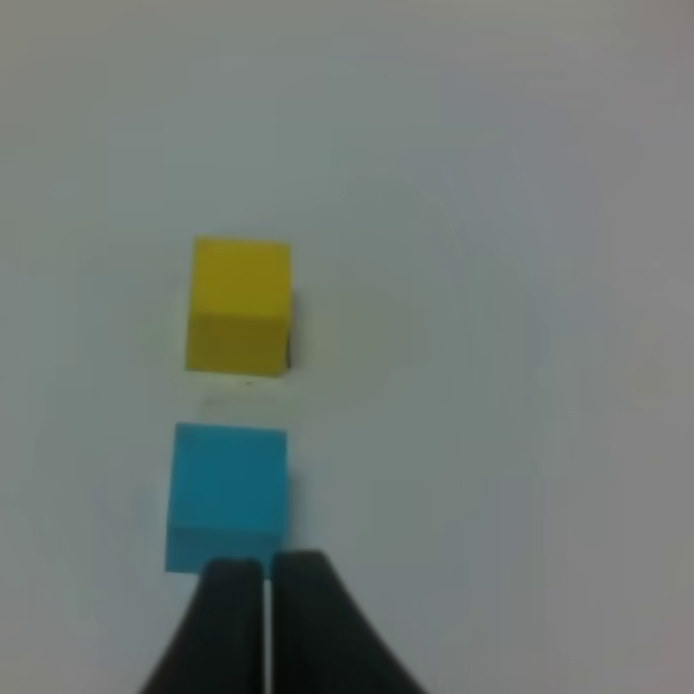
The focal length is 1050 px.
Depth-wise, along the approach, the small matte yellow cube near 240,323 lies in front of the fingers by 27.8 centimeters.
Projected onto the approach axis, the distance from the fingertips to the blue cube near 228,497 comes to 20.8 centimeters.
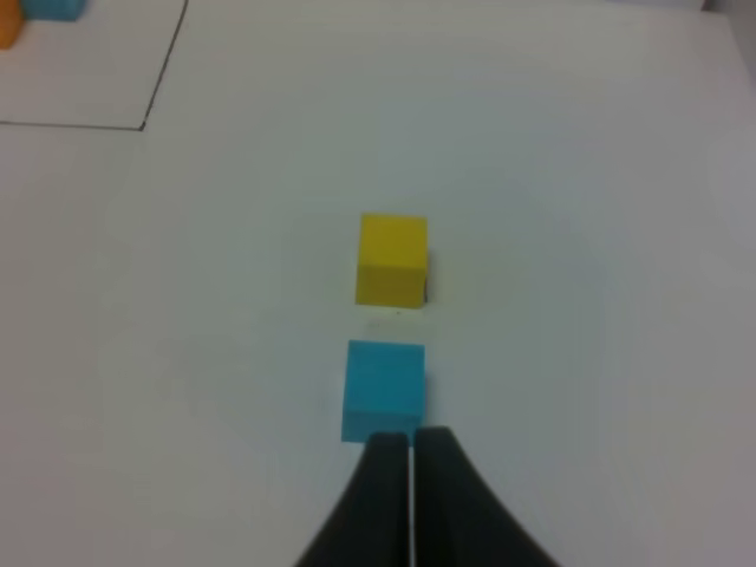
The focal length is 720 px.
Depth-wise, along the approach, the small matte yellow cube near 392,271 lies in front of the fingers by 27.8 centimeters.
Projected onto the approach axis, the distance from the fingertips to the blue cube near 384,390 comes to 20.8 centimeters.
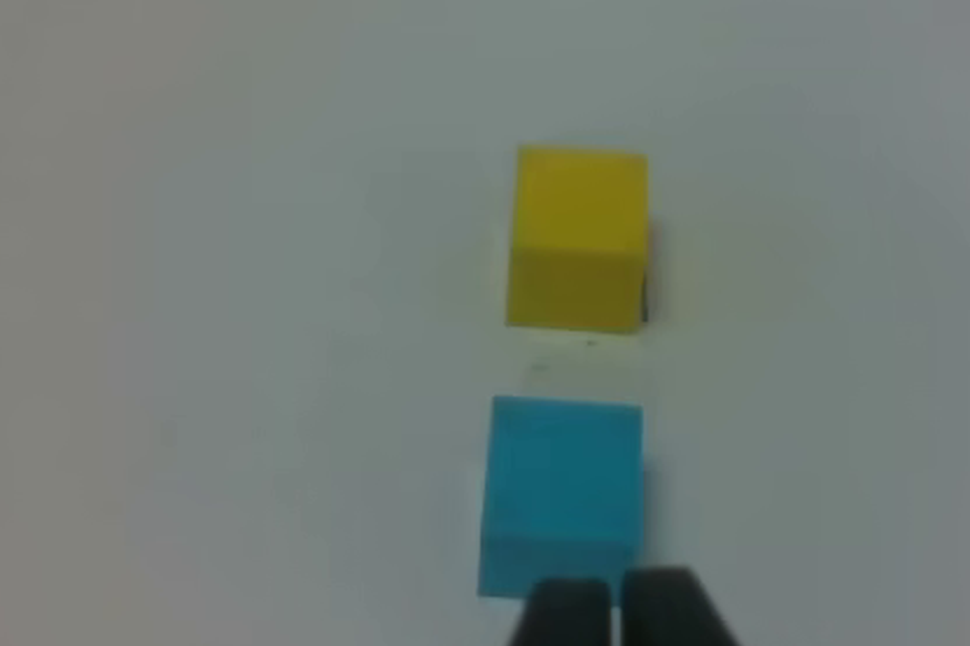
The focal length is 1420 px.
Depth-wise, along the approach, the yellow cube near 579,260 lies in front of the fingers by 27.8 centimeters.
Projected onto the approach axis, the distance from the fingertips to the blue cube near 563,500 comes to 20.8 centimeters.
